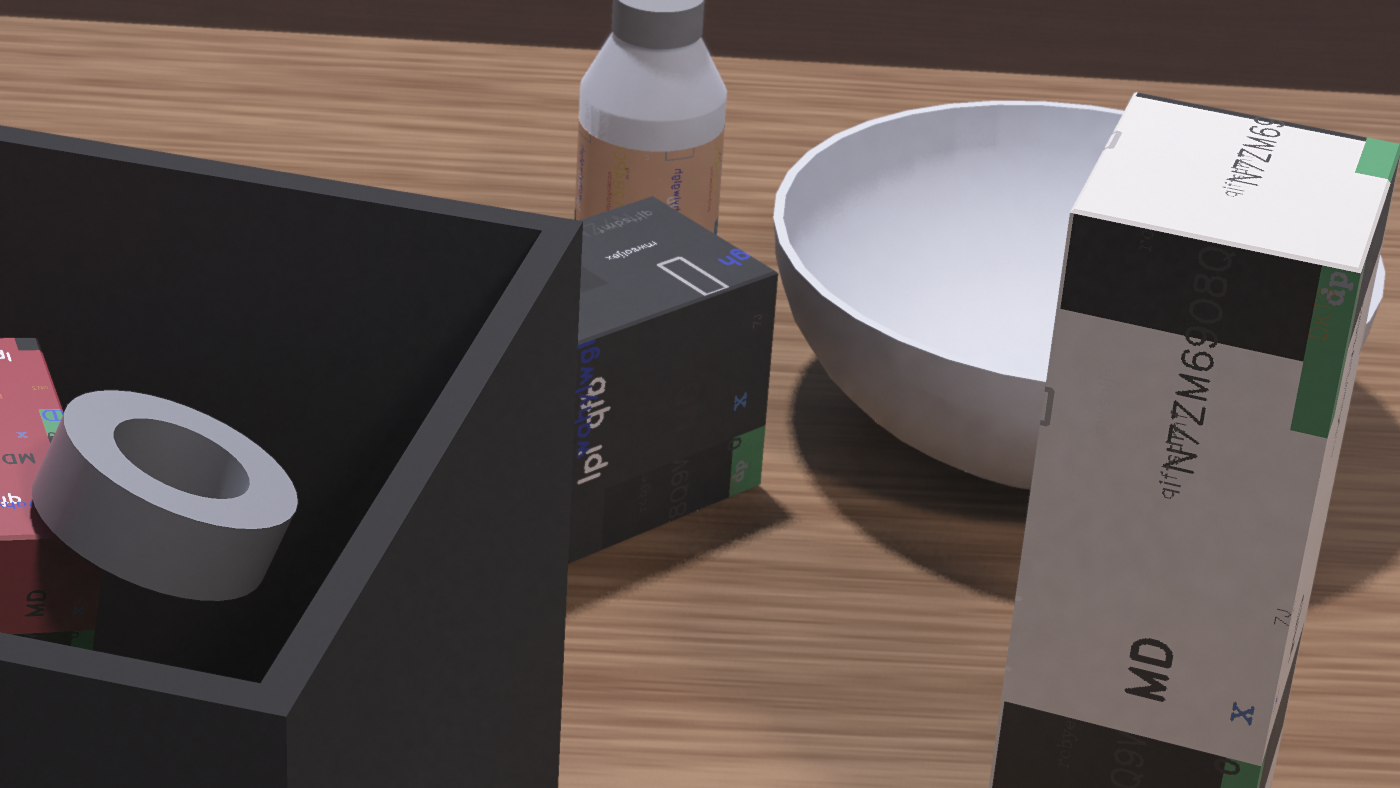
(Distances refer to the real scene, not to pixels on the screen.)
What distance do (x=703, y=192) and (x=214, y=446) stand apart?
13.41 inches

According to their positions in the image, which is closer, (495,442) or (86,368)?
(495,442)

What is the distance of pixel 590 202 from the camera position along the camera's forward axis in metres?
0.970

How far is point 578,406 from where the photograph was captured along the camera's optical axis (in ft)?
2.729

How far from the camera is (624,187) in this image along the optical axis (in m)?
0.958

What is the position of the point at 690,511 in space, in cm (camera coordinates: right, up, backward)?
(-0.3, -3.6, -88.6)

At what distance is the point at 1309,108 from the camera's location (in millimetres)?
1168

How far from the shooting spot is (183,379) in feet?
2.373

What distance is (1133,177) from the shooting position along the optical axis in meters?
0.653

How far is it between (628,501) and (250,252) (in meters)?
0.198

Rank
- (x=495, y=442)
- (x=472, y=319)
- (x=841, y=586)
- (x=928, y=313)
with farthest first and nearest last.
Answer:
(x=928, y=313) > (x=841, y=586) > (x=472, y=319) > (x=495, y=442)

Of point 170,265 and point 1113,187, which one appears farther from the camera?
point 170,265

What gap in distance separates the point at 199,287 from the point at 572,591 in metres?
0.184

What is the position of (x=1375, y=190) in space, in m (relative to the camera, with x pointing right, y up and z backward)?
(0.153, 0.046, -0.655)

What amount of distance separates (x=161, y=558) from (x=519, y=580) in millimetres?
97

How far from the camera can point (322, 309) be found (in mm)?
703

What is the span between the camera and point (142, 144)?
42.46 inches

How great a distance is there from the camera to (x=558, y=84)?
1145 mm

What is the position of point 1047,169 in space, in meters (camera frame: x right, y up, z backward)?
(0.120, 0.077, -0.999)

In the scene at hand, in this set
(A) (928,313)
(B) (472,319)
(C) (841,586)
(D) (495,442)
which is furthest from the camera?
(A) (928,313)

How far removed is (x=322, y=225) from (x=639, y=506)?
0.205 meters

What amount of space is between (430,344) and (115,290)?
0.081 meters
